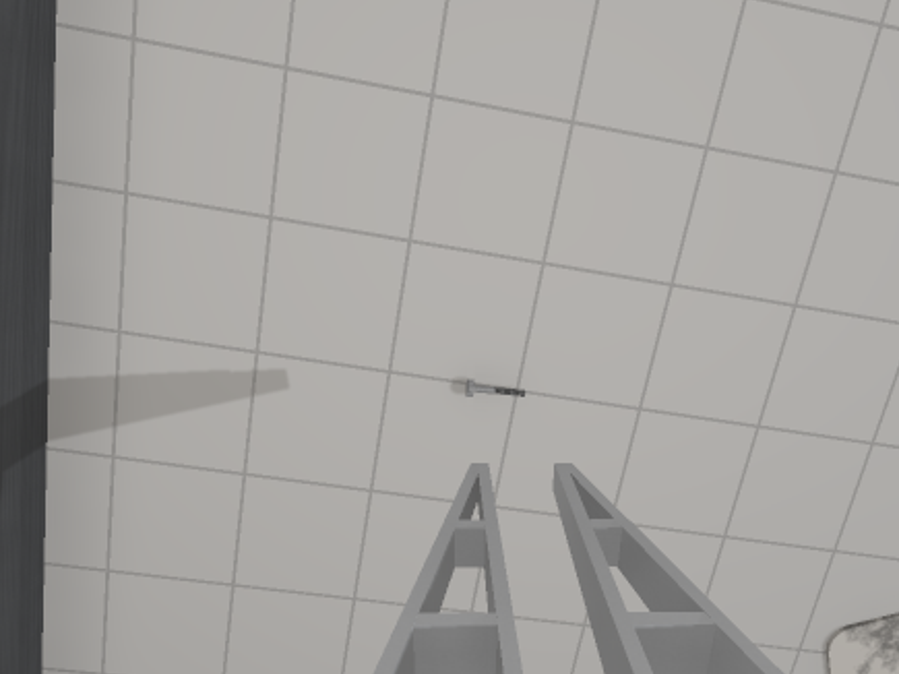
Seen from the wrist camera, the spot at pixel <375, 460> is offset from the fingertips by 49 mm to the left.
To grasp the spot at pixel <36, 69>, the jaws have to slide left.
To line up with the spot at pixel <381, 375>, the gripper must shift left.
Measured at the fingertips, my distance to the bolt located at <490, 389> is 89 mm.
